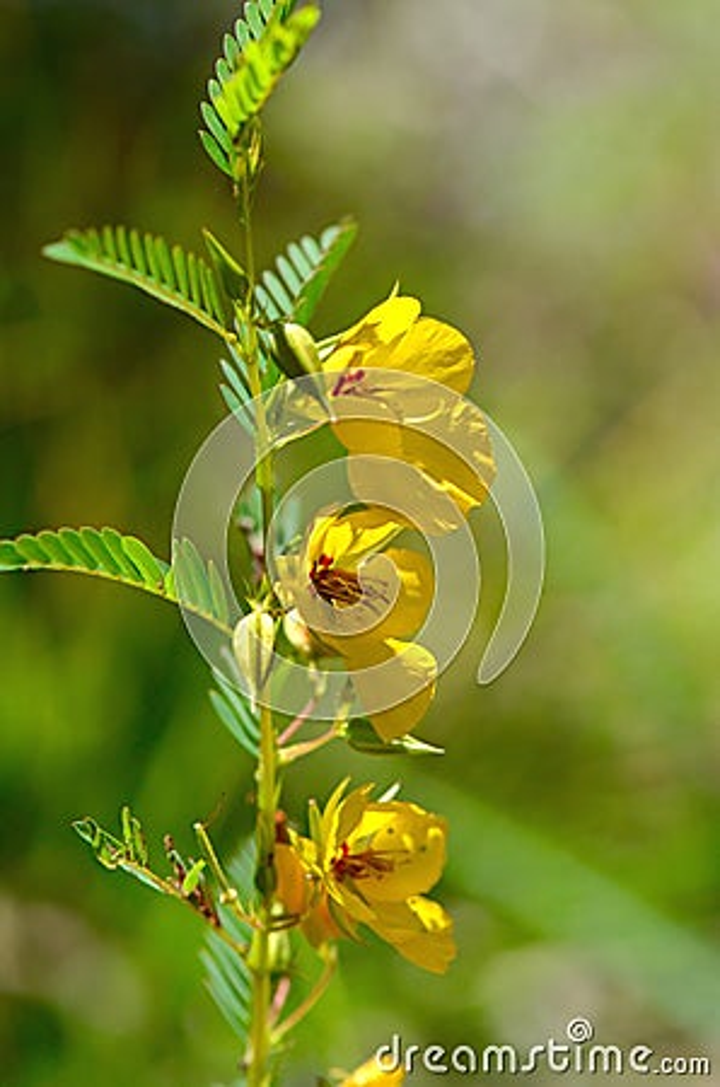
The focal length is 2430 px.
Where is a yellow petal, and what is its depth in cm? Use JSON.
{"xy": [399, 849], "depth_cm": 37.1}
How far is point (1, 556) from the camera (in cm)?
36.1
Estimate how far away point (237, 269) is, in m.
0.356
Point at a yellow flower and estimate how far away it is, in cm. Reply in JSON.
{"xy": [411, 414], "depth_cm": 36.5}
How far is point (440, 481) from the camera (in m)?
0.363
